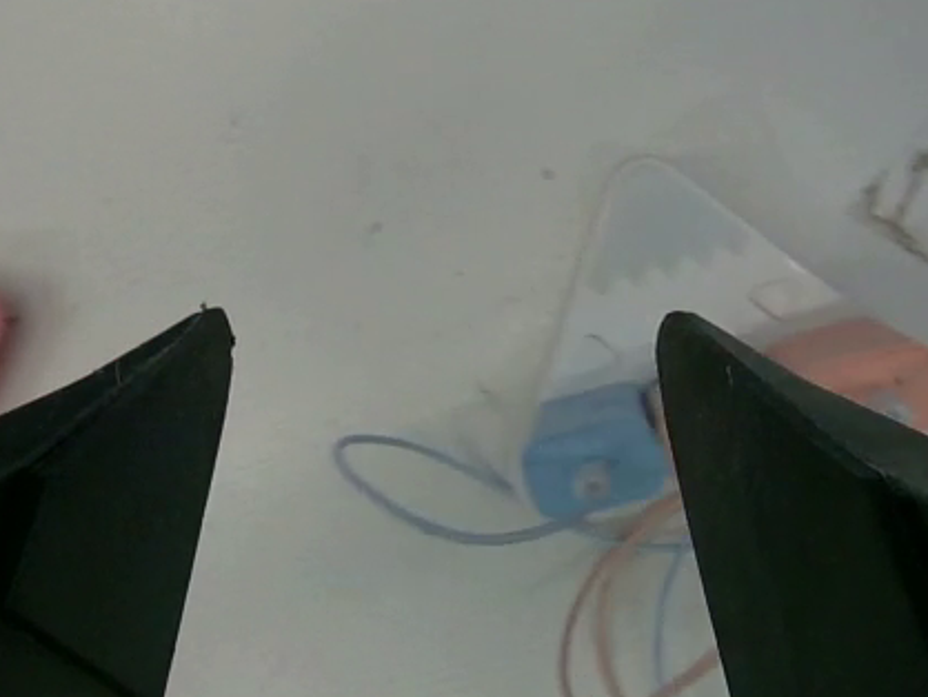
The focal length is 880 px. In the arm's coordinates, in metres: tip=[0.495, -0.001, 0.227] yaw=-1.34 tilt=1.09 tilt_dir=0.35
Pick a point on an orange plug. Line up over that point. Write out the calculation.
Orange plug: at (855, 362)
Where the gripper would land: (556, 370)
Gap right in the picture ~ 0.092 m
Gap up in the picture ~ 0.000 m
Picture right, in the arm's axes = (cos(yaw), sin(yaw)) = (cos(-1.34), sin(-1.34)) = (0.229, -0.973)
Picture up, in the arm's axes = (-sin(yaw), cos(yaw)) = (0.973, 0.229)
Move = gap right * picture right + gap up * picture up = 0.092 * (0.229, -0.973) + 0.000 * (0.973, 0.229) = (0.021, -0.090) m
Goal = tip + move = (0.495, -0.001) + (0.021, -0.090) = (0.516, -0.091) m
Length of the move = sqrt(0.021**2 + (-0.090)**2) = 0.092 m
Lined up to begin with (within 0.02 m)? 0.092 >= 0.02, so no
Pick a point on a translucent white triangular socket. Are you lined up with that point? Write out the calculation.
Translucent white triangular socket: at (678, 238)
Where the gripper would land: (556, 370)
Gap right in the picture ~ 0.044 m
Gap up in the picture ~ 0.044 m
Picture right, in the arm's axes = (cos(yaw), sin(yaw)) = (cos(-1.34), sin(-1.34)) = (0.229, -0.973)
Picture up, in the arm's axes = (-sin(yaw), cos(yaw)) = (0.973, 0.229)
Move = gap right * picture right + gap up * picture up = 0.044 * (0.229, -0.973) + 0.044 * (0.973, 0.229) = (0.053, -0.033) m
Goal = tip + move = (0.495, -0.001) + (0.053, -0.033) = (0.548, -0.034) m
Length of the move = sqrt(0.053**2 + (-0.033)**2) = 0.062 m
Lined up (within 0.02 m)? 0.062 >= 0.02, so no
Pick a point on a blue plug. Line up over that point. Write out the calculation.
Blue plug: at (593, 451)
Where the gripper would land: (556, 370)
Gap right in the picture ~ 0.015 m
Gap up in the picture ~ -0.026 m
Picture right, in the arm's axes = (cos(yaw), sin(yaw)) = (cos(-1.34), sin(-1.34)) = (0.229, -0.973)
Picture up, in the arm's axes = (-sin(yaw), cos(yaw)) = (0.973, 0.229)
Move = gap right * picture right + gap up * picture up = 0.015 * (0.229, -0.973) + (-0.026) * (0.973, 0.229) = (-0.022, -0.021) m
Goal = tip + move = (0.495, -0.001) + (-0.022, -0.021) = (0.473, -0.022) m
Length of the move = sqrt((-0.022)**2 + (-0.021)**2) = 0.030 m
Lined up to begin with (within 0.02 m)? 0.030 >= 0.02, so no
